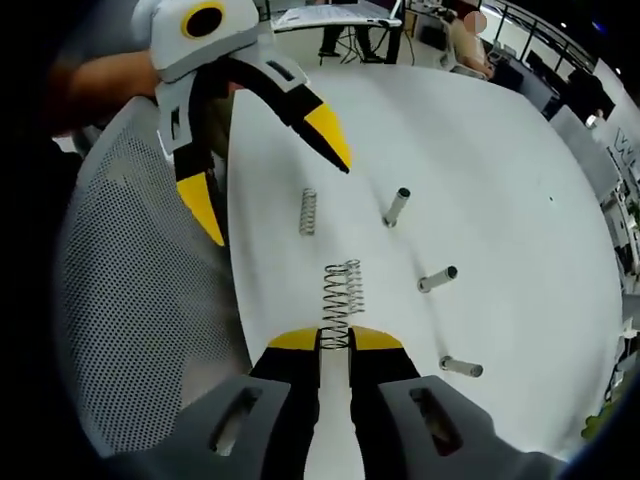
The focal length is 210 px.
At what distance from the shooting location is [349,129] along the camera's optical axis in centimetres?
29.5

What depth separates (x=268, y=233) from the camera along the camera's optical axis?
0.745 ft

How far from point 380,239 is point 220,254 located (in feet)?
0.611

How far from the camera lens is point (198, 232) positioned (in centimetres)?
21.3

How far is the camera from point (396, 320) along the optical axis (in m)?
0.188

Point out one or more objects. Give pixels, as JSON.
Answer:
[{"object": "spring", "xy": [341, 295]}]

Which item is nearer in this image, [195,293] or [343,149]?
[343,149]

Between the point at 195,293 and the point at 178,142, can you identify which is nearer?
the point at 178,142

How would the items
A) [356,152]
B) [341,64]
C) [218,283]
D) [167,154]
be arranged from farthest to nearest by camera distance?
1. [341,64]
2. [356,152]
3. [218,283]
4. [167,154]

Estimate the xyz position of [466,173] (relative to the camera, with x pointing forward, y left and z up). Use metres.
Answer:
(0.266, -0.213, 0.098)

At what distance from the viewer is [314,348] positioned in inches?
3.39

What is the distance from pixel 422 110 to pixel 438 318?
14.48 inches

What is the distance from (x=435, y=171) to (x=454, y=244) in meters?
0.111

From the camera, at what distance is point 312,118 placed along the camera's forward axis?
11.8 cm

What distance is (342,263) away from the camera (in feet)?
0.696

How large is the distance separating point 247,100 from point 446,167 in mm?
393

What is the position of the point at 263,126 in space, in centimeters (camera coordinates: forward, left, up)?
(30.3, 10.6, 18.2)

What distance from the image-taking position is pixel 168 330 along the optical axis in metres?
0.136
